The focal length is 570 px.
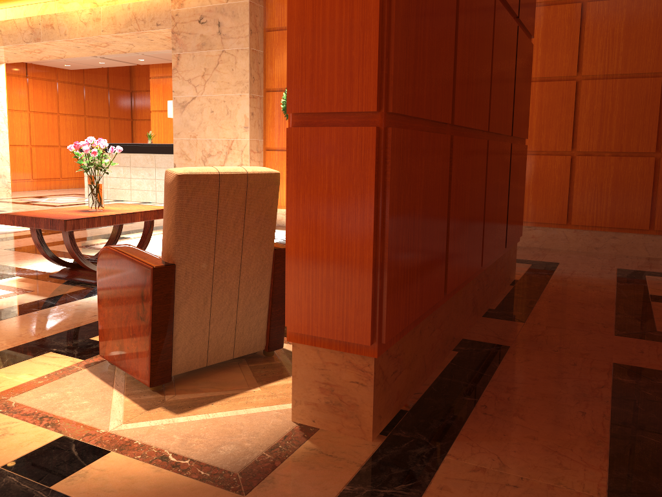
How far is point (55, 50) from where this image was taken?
10.1 meters

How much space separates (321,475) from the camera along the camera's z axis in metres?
1.85

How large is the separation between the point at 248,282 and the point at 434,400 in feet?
3.22

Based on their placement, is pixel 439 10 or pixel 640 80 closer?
pixel 439 10

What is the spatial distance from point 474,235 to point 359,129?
57.8 inches

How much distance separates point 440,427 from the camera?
2.19 metres

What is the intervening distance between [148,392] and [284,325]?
726mm

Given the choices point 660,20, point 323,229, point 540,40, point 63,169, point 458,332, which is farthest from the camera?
point 63,169

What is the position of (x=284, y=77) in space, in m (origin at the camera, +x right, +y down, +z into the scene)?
(-0.63, -2.00, 7.74)

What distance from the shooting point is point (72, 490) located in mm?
1745

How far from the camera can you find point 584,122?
20.2 feet

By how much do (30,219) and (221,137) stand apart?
3.97m

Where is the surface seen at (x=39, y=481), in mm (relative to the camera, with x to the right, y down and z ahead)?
(-913, 799, 1792)

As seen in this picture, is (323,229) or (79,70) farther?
(79,70)

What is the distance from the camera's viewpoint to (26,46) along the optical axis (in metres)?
9.77

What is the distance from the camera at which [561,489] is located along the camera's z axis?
1795 mm

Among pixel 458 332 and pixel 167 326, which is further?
pixel 458 332

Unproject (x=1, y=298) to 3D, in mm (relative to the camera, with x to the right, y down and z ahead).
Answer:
(-2268, 503, 3945)

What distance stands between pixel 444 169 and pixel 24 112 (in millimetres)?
13552

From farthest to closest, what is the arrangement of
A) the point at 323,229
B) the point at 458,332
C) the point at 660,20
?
the point at 660,20 > the point at 458,332 > the point at 323,229

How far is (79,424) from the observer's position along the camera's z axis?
2168 mm

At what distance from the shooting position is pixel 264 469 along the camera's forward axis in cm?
188

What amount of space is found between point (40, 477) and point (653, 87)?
6207 millimetres
